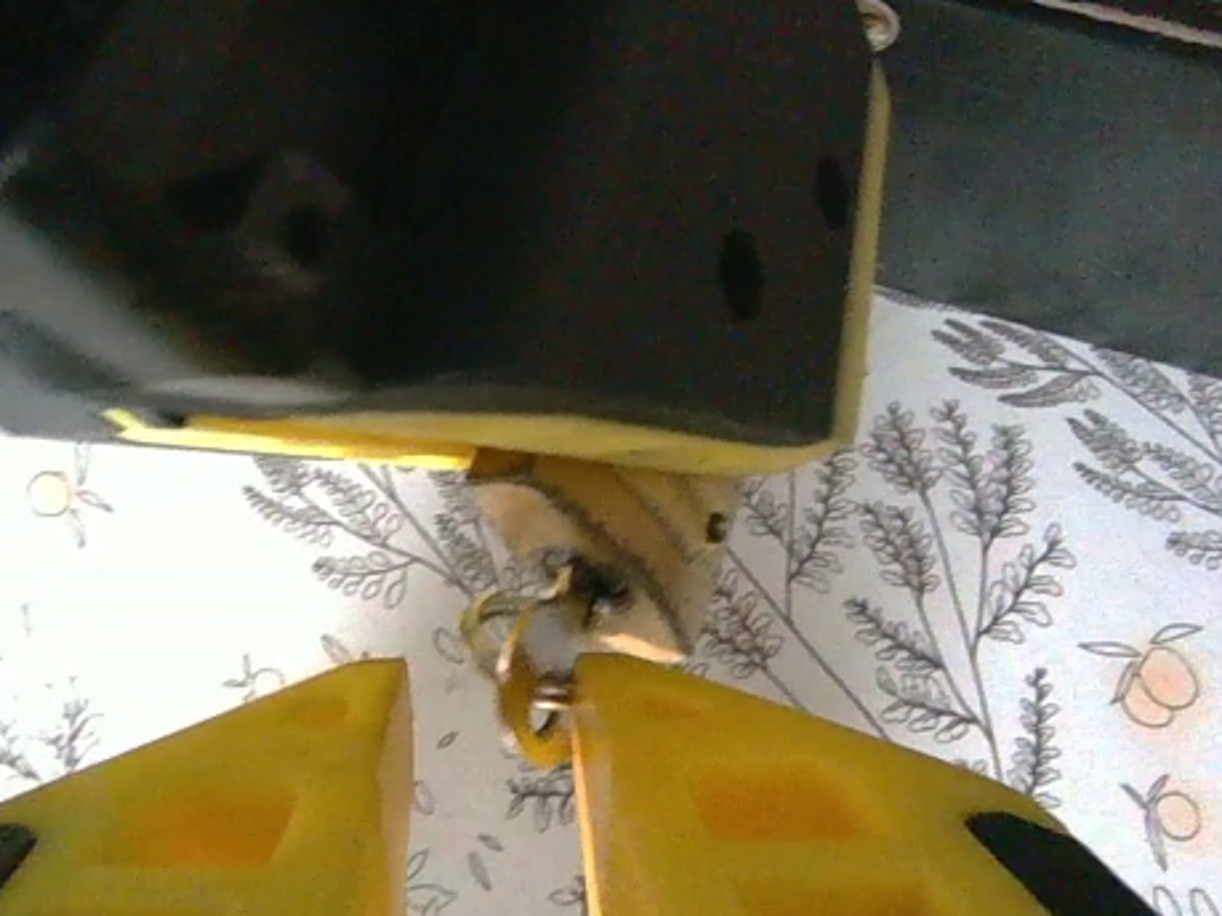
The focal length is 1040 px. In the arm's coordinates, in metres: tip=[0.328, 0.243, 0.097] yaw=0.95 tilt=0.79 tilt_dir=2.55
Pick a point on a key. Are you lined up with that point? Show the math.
Key: pixel (539, 664)
Where the gripper would land if it went straight down: (492, 706)
Error right in the picture ≈ 0.003 m
Error up in the picture ≈ 0.004 m
Picture right, in the arm's axes = (cos(yaw), sin(yaw)) = (cos(0.95), sin(0.95)) = (0.582, 0.813)
Picture up, in the arm's axes = (-sin(yaw), cos(yaw)) = (-0.813, 0.582)
Move = error right × picture right + error up × picture up = 0.003 × (0.582, 0.813) + 0.004 × (-0.813, 0.582) = (-0.002, 0.005) m
Target = tip + move = (0.328, 0.243) + (-0.002, 0.005) = (0.326, 0.248) m
Distance to move = √((-0.002)² + 0.005²) = 0.005 m
Lined up (within 0.02 m)? 0.005 < 0.02, so yes
